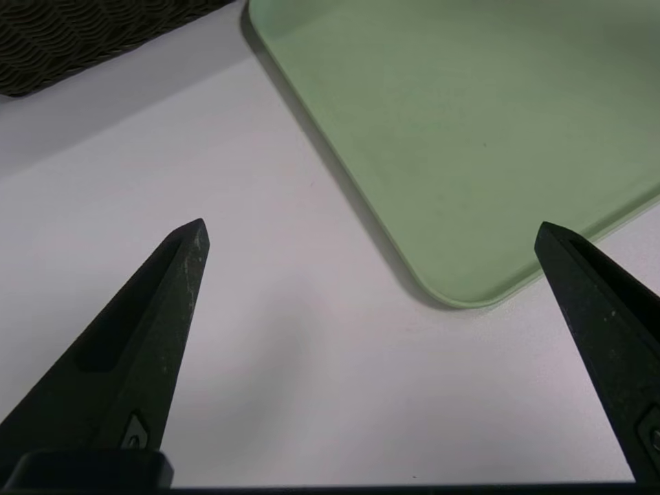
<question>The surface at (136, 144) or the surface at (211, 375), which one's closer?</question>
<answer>The surface at (211, 375).</answer>
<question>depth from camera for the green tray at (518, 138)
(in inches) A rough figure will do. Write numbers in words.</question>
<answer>Eleven inches.</answer>
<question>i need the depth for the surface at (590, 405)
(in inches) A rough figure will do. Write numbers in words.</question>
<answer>Nine inches.</answer>
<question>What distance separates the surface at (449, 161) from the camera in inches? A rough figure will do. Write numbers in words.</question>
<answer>Eleven inches.</answer>
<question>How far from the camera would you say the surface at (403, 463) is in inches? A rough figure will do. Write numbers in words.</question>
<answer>Nine inches.</answer>
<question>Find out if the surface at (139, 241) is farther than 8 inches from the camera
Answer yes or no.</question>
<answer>Yes.</answer>
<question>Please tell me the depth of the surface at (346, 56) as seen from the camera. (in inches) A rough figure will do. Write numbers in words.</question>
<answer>Twelve inches.</answer>
